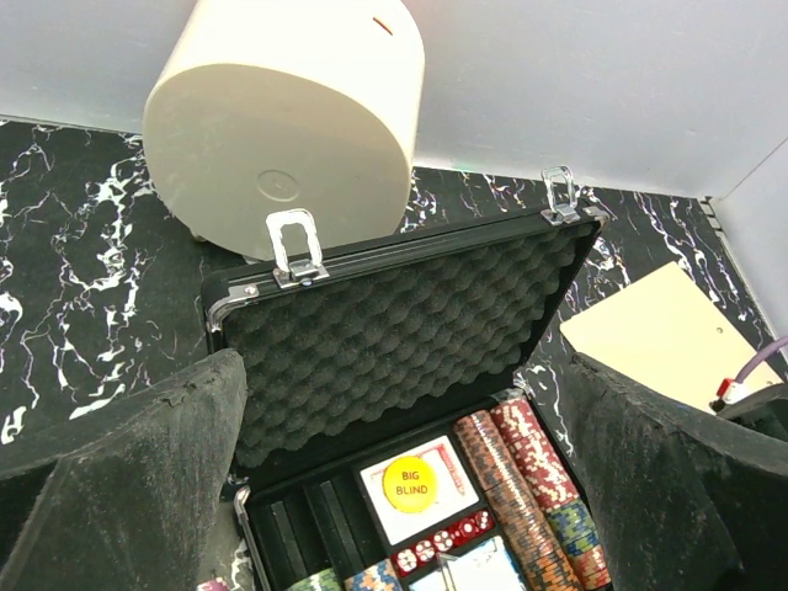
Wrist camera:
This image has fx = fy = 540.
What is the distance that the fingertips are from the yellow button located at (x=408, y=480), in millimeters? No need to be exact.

344 millimeters

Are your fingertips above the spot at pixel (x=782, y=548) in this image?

yes

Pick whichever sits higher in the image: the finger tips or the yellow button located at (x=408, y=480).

the finger tips

